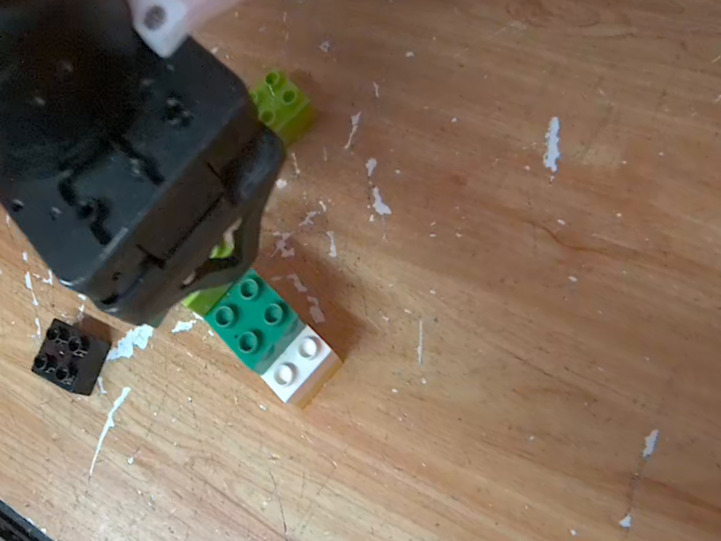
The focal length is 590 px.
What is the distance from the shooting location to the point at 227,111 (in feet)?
0.52

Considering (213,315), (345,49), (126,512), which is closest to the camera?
(213,315)

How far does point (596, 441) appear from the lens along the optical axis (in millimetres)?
286

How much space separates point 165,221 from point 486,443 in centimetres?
19.2

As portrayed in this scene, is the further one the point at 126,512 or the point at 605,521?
the point at 126,512

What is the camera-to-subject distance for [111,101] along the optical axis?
0.15 m

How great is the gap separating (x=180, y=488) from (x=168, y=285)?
162 mm

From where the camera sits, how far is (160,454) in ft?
1.00

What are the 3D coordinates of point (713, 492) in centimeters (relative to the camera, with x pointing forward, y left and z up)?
(27.7, -14.2, -8.7)

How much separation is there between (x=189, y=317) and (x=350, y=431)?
107 millimetres

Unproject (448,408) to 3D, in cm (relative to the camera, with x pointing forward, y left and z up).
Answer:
(29.6, -3.9, -6.2)

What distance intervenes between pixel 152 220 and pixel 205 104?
33 mm

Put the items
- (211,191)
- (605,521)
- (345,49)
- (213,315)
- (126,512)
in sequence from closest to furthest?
(211,191) → (213,315) → (605,521) → (126,512) → (345,49)

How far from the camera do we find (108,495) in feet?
0.98

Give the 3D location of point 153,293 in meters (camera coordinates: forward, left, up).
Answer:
(0.175, 0.065, -0.006)

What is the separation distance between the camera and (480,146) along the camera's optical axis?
330 millimetres

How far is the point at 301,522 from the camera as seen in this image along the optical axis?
11.35 inches

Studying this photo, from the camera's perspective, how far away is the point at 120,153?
0.15m

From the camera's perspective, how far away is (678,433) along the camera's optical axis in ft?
0.93

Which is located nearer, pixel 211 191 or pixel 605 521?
pixel 211 191

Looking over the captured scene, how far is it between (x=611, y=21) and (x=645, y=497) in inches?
8.57

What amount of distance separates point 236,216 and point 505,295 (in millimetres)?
162

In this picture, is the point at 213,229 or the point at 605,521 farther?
the point at 605,521
